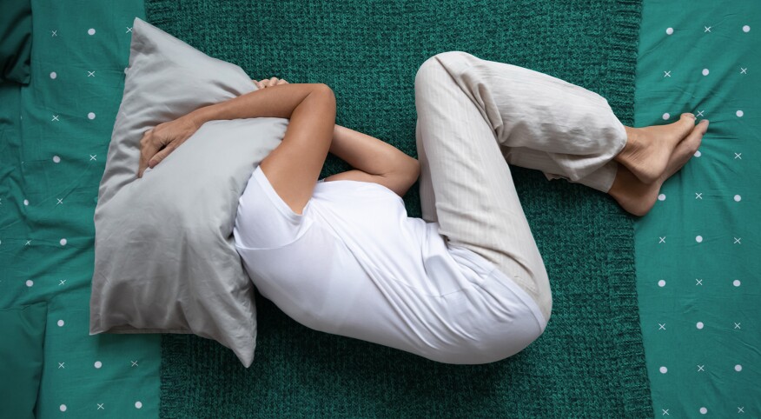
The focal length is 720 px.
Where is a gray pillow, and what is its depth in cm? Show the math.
Position in the image: (178, 203)
Edges: (173, 331), (181, 42)
Size in pixels = sqrt((181 - 173)^2 + (331 - 42)^2) = 289 px
Physical size ≈ 58.7 cm
Depth = focal length * physical size / size in pixels = 720 * 58.7 / 289 = 146.2 cm
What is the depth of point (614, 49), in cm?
166.0
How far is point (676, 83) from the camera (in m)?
1.654
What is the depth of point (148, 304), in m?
1.519
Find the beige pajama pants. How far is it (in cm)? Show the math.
Position in the image: (496, 138)
Edges: (493, 63), (548, 318)
Size in pixels = sqrt((548 - 493)^2 + (318 - 63)^2) = 261 px
Physical size ≈ 54.4 cm
Depth = focal length * physical size / size in pixels = 720 * 54.4 / 261 = 150.1 cm
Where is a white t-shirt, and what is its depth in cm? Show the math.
Position in the image: (379, 274)
Edges: (238, 216), (535, 336)
Size in pixels = sqrt((535 - 238)^2 + (336 - 216)^2) = 320 px
Physical size ≈ 62.3 cm
Depth = focal length * physical size / size in pixels = 720 * 62.3 / 320 = 140.2 cm
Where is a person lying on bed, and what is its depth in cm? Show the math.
Position in the image: (464, 204)
Edges: (138, 174), (694, 152)
Size in pixels = sqrt((694 - 138)^2 + (174 - 152)^2) = 556 px
Physical size ≈ 111.8 cm
Depth = focal length * physical size / size in pixels = 720 * 111.8 / 556 = 144.8 cm
